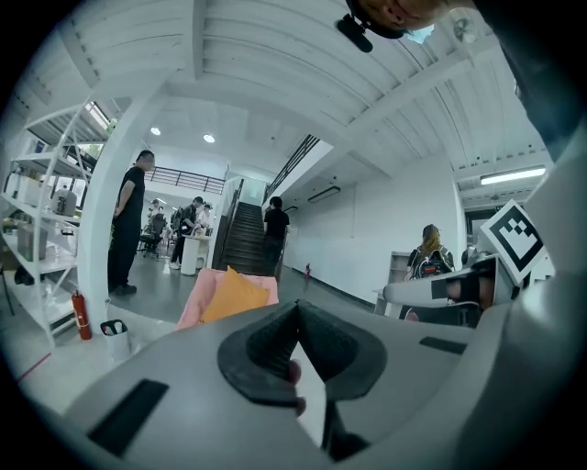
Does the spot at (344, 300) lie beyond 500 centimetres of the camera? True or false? false
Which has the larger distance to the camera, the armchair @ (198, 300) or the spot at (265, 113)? spot at (265, 113)
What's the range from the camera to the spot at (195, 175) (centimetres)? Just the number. 514.7
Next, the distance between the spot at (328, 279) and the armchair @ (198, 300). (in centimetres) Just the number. 304.9
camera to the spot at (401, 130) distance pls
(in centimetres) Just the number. 134.5
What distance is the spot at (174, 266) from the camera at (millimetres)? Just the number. 2381
